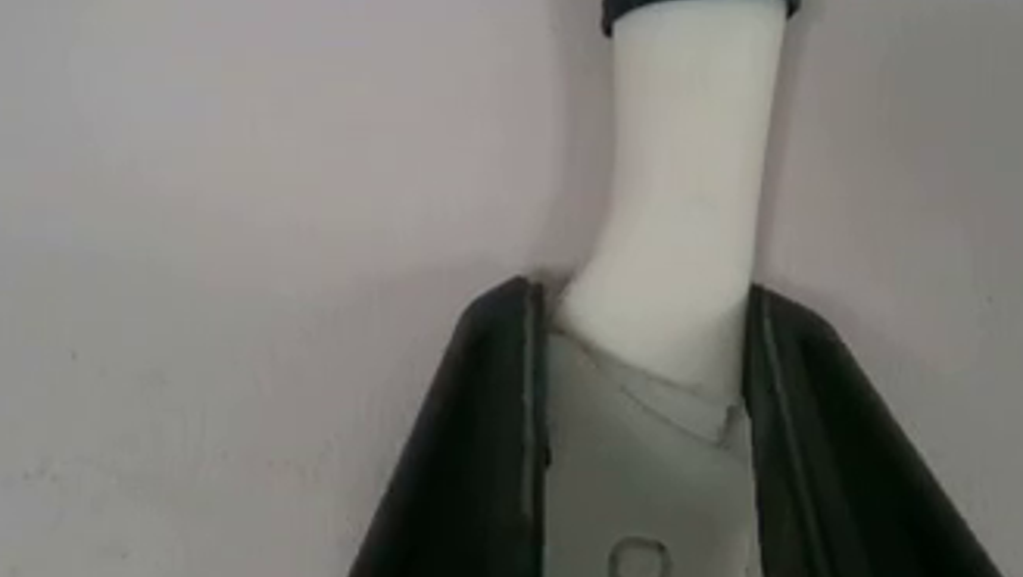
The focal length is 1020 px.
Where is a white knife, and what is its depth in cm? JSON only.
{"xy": [687, 126], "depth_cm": 12.1}
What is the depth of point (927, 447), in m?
0.142
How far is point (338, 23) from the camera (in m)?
0.138
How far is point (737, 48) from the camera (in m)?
0.122
